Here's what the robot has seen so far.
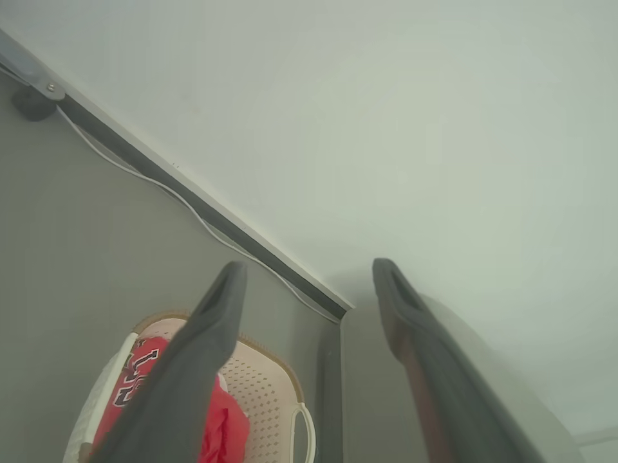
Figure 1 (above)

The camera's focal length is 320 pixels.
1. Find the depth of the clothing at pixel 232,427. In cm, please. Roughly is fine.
44 cm
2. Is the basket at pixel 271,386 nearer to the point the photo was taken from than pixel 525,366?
yep
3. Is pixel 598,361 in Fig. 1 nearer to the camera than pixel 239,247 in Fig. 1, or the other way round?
pixel 239,247 in Fig. 1
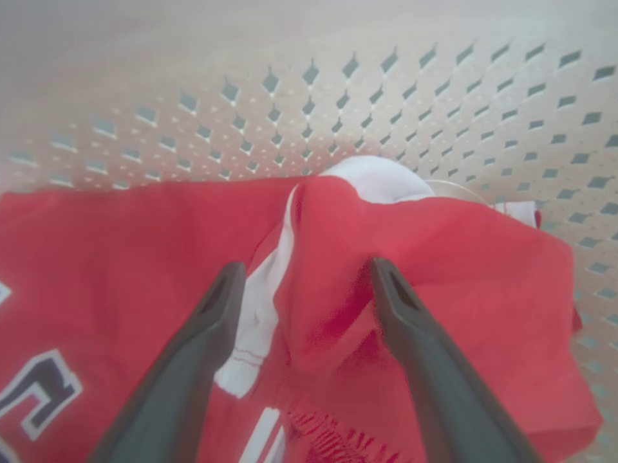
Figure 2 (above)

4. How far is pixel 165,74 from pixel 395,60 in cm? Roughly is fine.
8 cm
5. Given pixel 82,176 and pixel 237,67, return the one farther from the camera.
pixel 82,176
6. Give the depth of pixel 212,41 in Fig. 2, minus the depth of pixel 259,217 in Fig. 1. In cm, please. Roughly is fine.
-68 cm
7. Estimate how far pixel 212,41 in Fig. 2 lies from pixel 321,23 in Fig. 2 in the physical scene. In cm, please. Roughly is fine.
4 cm
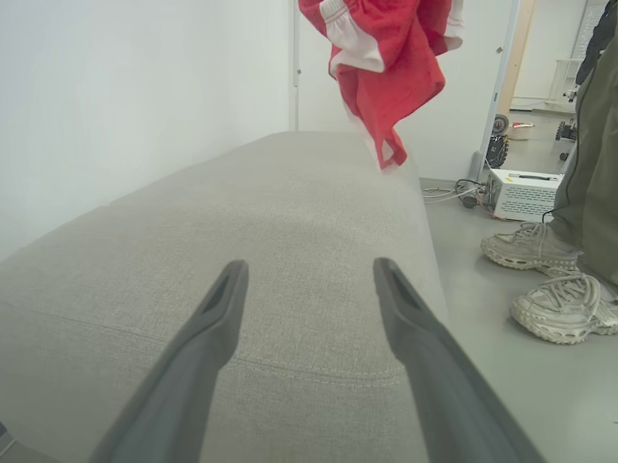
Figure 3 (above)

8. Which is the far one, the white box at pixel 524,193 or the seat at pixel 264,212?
the white box
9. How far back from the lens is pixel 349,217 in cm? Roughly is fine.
42 cm
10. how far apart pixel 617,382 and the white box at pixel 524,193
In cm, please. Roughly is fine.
80 cm
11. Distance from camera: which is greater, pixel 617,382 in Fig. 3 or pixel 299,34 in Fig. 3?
pixel 299,34 in Fig. 3
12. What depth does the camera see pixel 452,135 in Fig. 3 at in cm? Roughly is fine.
144 cm
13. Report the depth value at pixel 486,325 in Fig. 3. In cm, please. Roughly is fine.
73 cm
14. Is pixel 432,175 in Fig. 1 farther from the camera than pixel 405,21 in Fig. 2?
yep
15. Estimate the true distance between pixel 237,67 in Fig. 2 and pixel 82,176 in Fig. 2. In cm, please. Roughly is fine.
9 cm
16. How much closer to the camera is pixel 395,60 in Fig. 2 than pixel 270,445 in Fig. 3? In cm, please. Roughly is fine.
13 cm
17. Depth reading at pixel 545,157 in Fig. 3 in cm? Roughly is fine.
219 cm
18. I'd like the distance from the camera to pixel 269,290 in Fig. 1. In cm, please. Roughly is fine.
83 cm
